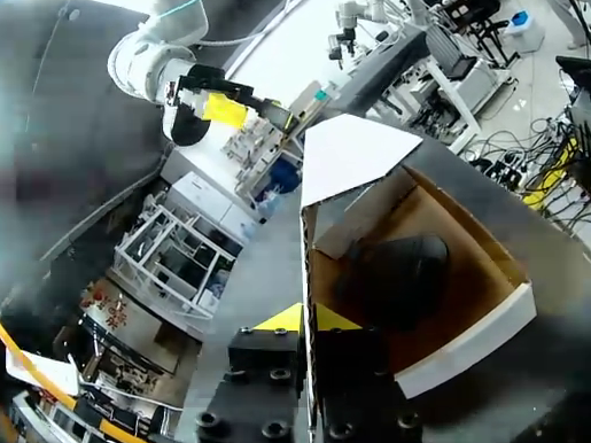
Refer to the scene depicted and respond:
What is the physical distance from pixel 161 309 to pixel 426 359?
12.054ft

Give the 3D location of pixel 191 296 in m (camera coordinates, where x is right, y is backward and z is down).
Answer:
(-1.411, -2.940, 1.008)

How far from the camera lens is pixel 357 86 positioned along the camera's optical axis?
1257 millimetres

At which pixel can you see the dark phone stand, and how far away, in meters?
(396,276), 0.165 meters

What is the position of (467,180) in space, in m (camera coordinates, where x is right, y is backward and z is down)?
(0.153, -0.175, -0.036)

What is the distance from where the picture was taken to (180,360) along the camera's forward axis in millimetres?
3085

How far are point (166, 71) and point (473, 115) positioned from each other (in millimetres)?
1778

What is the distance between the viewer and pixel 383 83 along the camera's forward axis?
106.6cm

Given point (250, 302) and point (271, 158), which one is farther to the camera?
point (271, 158)

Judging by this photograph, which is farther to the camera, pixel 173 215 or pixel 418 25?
pixel 173 215

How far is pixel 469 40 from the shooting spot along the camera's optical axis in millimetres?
1825

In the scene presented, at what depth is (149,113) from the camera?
3551 mm

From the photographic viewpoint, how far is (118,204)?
144.19 inches

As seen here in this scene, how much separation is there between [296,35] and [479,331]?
17.046 feet

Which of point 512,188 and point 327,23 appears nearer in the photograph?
point 512,188

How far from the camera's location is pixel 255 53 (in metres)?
3.978

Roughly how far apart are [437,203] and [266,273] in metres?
0.368

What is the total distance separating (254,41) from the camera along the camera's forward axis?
3.708 metres
